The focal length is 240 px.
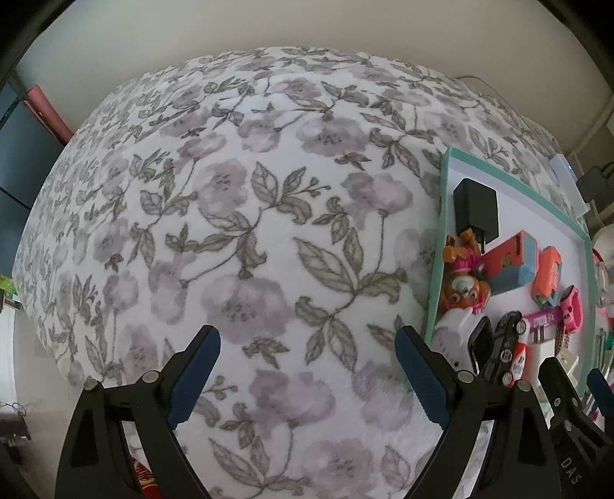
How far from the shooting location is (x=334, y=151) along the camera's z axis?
0.749 feet

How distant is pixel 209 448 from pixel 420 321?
0.709ft

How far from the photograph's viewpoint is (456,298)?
148 mm

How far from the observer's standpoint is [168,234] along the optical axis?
0.700 feet

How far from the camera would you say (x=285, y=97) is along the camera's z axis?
0.26m

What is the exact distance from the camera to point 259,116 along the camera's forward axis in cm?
25.1

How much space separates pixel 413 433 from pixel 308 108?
36.5 centimetres

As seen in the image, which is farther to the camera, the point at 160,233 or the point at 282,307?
the point at 160,233

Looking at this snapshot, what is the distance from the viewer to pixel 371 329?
17.6 cm

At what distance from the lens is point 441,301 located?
0.16m

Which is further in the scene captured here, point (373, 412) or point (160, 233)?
point (160, 233)

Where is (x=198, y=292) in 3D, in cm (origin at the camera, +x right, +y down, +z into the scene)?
(-9.6, 2.6, 19.4)

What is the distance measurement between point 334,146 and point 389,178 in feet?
0.22

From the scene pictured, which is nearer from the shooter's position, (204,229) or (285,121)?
(204,229)

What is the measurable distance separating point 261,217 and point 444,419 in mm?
201

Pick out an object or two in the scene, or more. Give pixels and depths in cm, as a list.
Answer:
- floral cover [238,237]: 20.6 cm

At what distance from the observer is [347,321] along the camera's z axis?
0.587 ft

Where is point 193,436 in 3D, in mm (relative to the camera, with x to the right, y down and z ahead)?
(-102, 156, 152)
